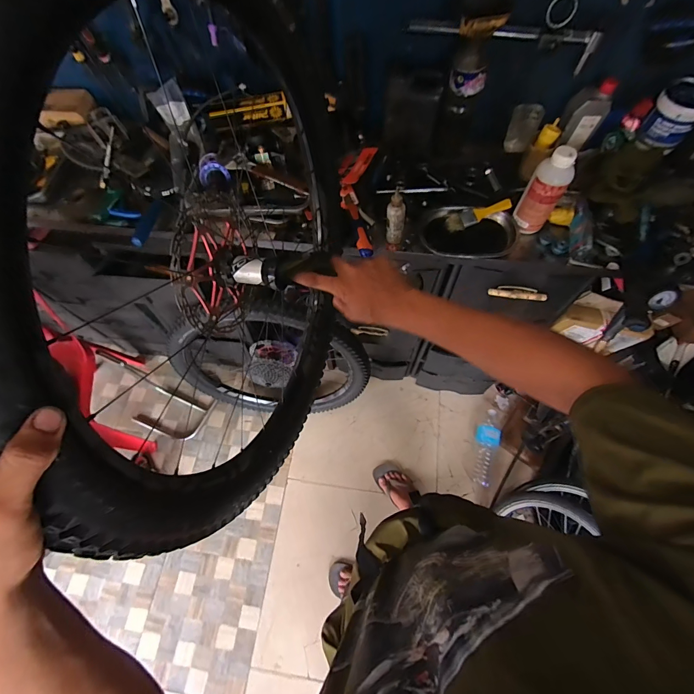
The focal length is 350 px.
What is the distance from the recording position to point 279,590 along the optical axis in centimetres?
124.4

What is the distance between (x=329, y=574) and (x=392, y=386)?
2.497 feet

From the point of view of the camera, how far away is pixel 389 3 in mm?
711

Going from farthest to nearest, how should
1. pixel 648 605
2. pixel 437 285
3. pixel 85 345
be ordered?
pixel 85 345 > pixel 437 285 > pixel 648 605

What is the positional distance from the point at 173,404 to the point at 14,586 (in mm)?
1450

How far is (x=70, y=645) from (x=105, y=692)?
47 mm

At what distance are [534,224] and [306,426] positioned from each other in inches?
43.34

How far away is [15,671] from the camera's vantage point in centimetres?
21.5

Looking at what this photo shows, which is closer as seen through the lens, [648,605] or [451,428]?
[648,605]

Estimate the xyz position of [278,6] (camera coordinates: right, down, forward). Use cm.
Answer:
(-8.2, -40.3, 40.9)

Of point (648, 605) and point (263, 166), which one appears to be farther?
point (263, 166)

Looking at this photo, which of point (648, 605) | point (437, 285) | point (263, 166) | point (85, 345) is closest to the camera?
point (648, 605)

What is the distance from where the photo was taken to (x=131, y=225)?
2.793 ft

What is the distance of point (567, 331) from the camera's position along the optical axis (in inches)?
42.79

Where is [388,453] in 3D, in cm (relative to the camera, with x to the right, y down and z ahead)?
(17.5, 44.8, 145.4)

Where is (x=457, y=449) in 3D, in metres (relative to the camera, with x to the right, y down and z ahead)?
(0.453, 0.422, 1.421)

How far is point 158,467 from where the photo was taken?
57.10 inches

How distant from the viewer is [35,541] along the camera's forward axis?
213mm

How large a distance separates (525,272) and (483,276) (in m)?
0.09

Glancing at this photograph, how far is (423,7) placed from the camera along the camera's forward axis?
2.294 feet

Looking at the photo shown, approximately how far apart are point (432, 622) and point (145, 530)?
263 millimetres

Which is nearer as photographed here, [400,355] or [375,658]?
[375,658]

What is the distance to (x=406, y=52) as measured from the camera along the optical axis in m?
0.78
